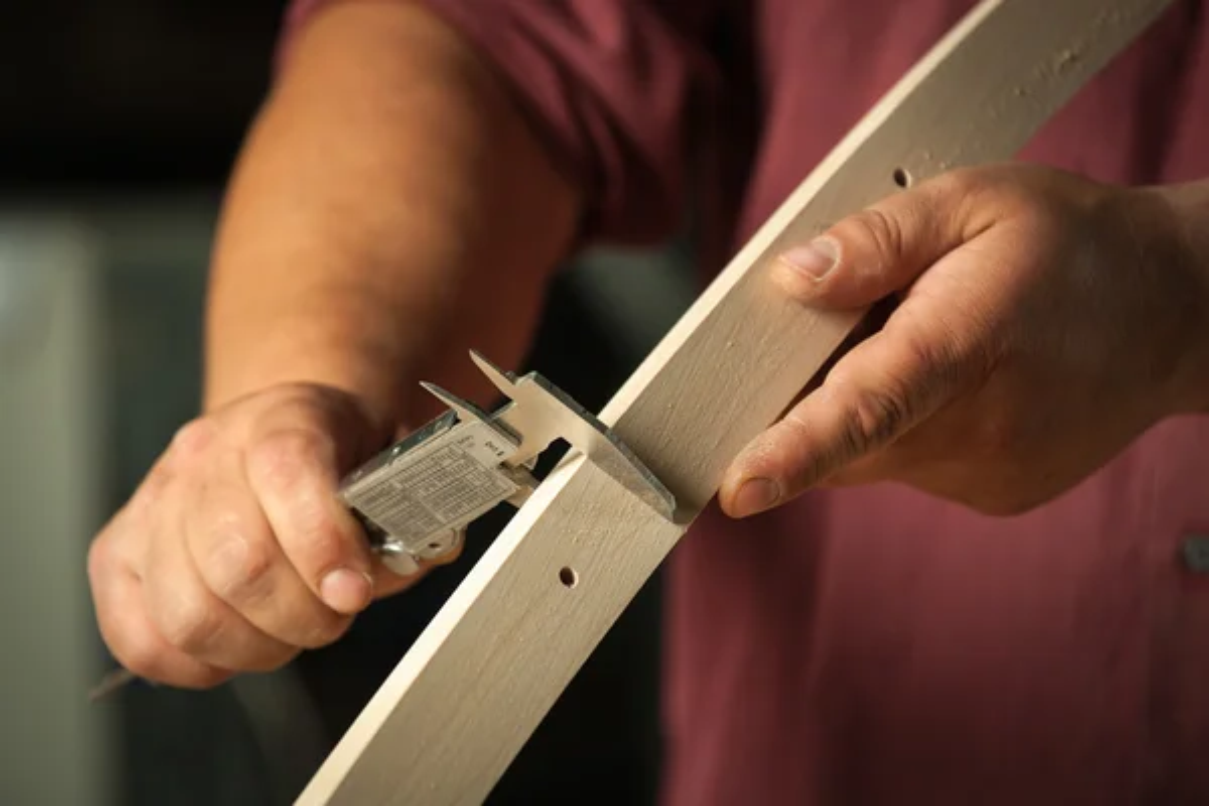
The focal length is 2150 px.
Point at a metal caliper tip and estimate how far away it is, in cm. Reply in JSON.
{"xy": [575, 428], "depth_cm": 63.4}
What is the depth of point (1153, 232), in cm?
67.5
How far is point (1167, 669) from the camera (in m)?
0.808
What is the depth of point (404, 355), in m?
0.819
